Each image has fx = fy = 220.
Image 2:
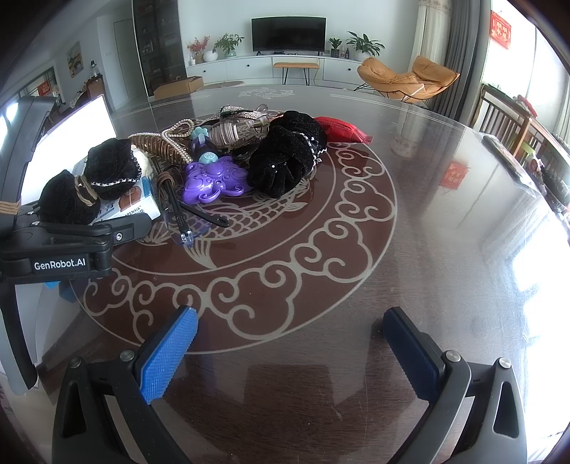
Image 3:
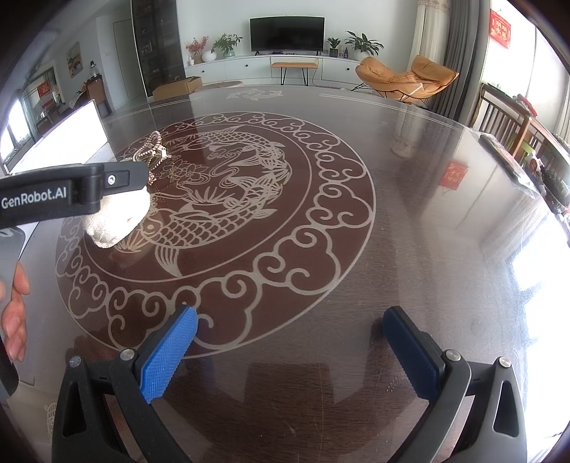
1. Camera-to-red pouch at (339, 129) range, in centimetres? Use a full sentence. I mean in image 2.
The red pouch at (339, 129) is at a depth of 22.4 cm.
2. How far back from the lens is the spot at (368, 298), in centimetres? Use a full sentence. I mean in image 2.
The spot at (368, 298) lies at roughly 12.2 cm from the camera.
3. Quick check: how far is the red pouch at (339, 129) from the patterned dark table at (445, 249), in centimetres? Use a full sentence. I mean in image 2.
The distance from the red pouch at (339, 129) to the patterned dark table at (445, 249) is 17.1 cm.
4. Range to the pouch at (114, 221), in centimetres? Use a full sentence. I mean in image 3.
Judging by eye, the pouch at (114, 221) is 13.2 cm from the camera.
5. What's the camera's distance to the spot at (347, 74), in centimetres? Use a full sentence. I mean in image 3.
From the lens, the spot at (347, 74) is about 211.4 cm away.
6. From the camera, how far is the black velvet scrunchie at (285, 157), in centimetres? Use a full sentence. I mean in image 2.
Seen from the camera, the black velvet scrunchie at (285, 157) lies at a depth of 16.6 cm.
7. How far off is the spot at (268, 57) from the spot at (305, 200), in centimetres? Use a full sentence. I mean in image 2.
The Euclidean distance from the spot at (305, 200) to the spot at (268, 57) measures 301.0 cm.
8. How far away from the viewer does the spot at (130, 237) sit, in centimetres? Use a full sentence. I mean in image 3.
The camera is separated from the spot at (130, 237) by 14.9 cm.
